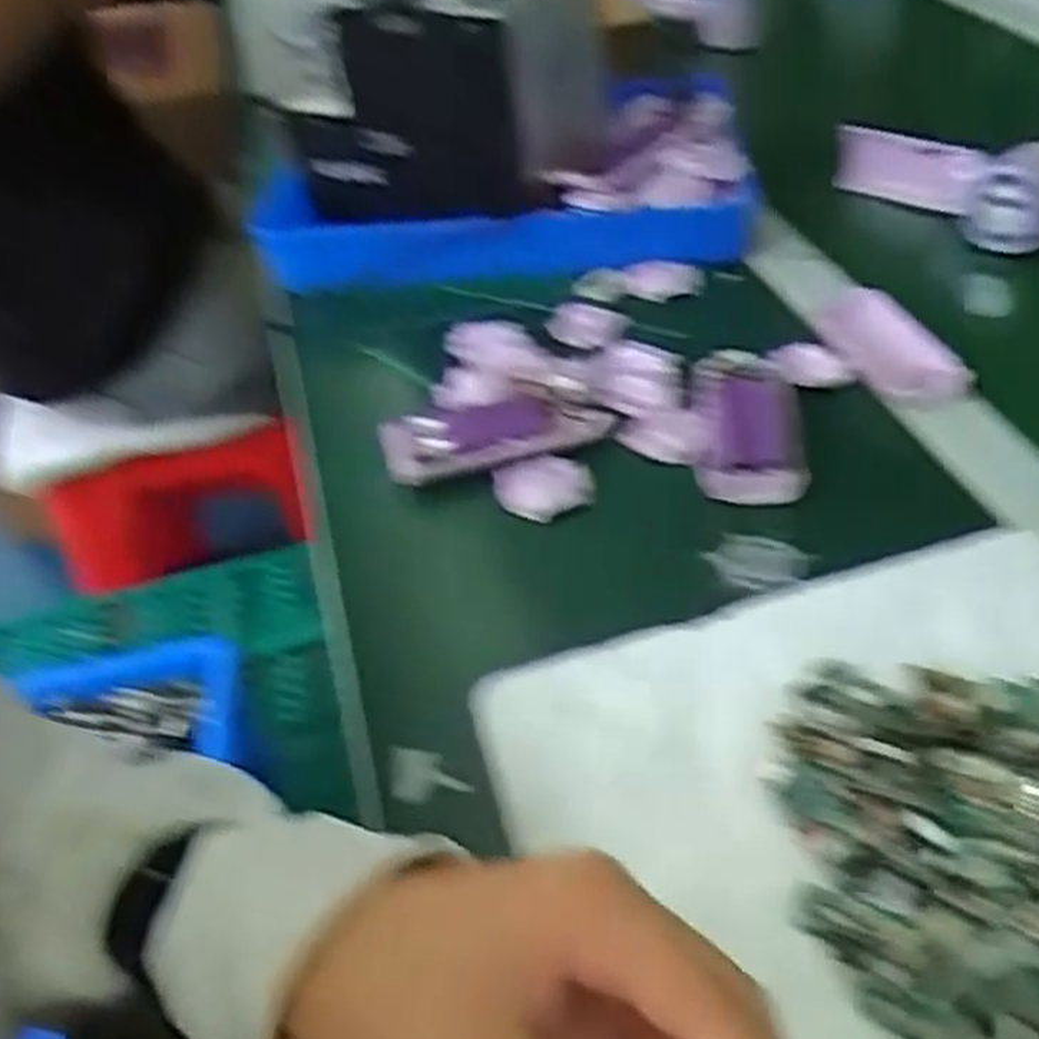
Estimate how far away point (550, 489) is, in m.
0.477
